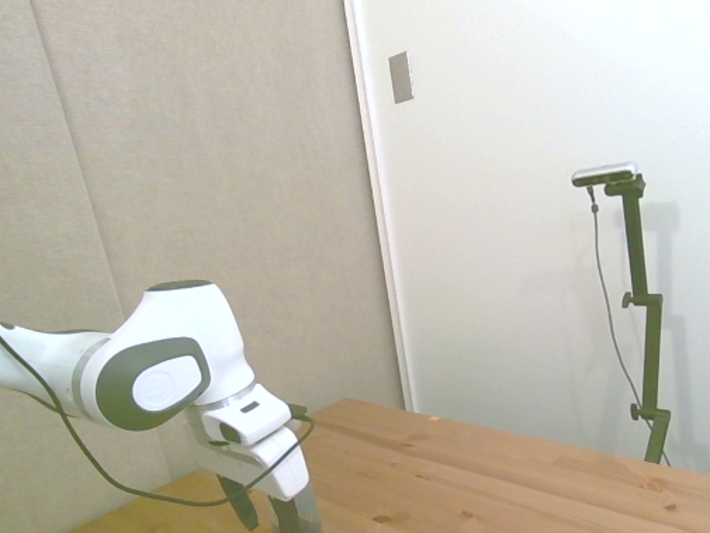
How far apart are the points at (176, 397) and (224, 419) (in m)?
0.070
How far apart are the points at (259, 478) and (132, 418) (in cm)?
16.5
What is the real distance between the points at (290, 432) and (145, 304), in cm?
20.5
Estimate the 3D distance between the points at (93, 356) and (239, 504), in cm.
29.1
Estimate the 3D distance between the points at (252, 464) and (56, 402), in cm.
20.8
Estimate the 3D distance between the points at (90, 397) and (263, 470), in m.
0.191
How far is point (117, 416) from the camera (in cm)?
52.2
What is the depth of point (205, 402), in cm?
61.3
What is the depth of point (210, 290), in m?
0.602
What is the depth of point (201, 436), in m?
0.631
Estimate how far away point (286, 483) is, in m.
0.613
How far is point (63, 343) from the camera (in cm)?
57.9
